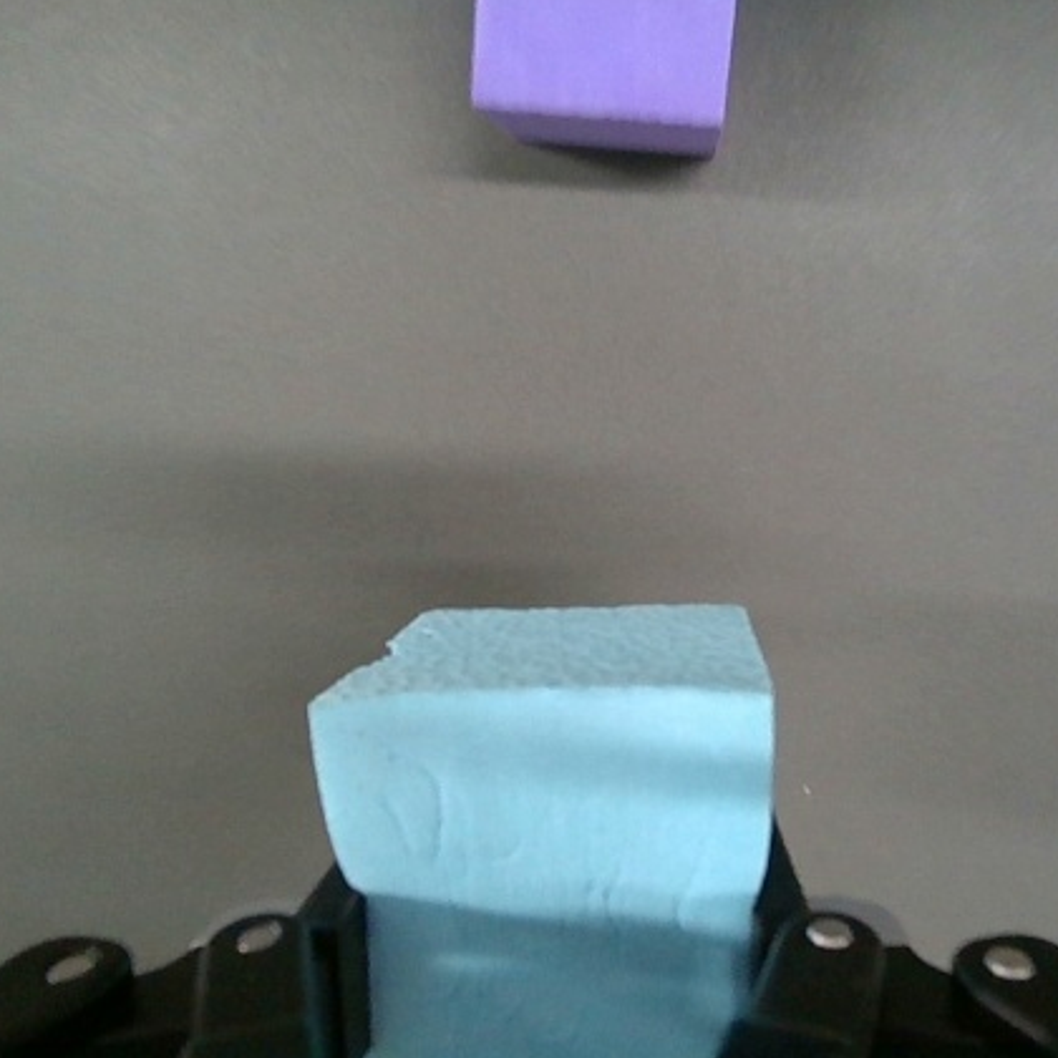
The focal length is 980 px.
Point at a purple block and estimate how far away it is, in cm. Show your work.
Location: (600, 3)
Edges: (477, 16), (731, 33)
Size in pixels = sqrt((731 - 477)**2 + (33 - 16)**2) = 255 px
Physical size ~ 6.0 cm
Distance = focal length * physical size / size in pixels = 980 * 6.0 / 255 = 23.1 cm
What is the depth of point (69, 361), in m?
0.313
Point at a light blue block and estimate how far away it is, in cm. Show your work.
Location: (545, 779)
Edges: (341, 862), (764, 862)
Size in pixels = 764 - 341 = 423 px
Physical size ~ 5.8 cm
Distance = focal length * physical size / size in pixels = 980 * 5.8 / 423 = 13.4 cm
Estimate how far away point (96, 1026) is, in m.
0.107
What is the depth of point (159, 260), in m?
0.303
